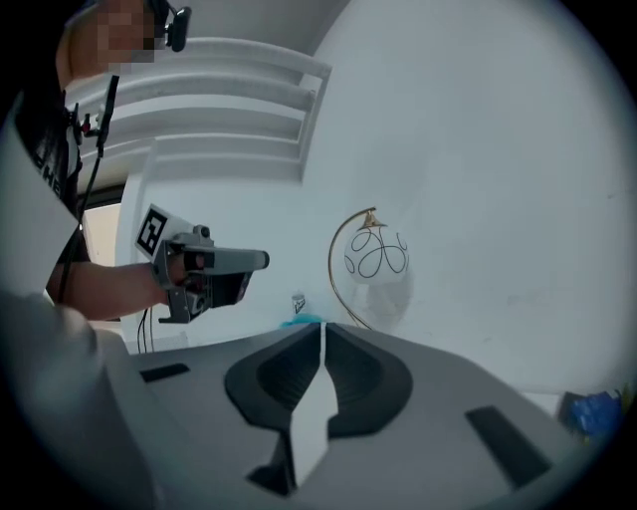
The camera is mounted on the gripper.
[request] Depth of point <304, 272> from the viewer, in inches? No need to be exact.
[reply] The camera is 32 in from point <304, 272>.
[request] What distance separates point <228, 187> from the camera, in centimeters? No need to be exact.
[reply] The depth is 68 cm.
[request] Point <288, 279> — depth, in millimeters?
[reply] The depth is 766 mm.
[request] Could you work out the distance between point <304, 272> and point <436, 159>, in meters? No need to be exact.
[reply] Around 0.73 m, point to point.
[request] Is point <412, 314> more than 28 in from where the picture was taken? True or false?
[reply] false
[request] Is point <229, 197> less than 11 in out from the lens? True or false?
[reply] false
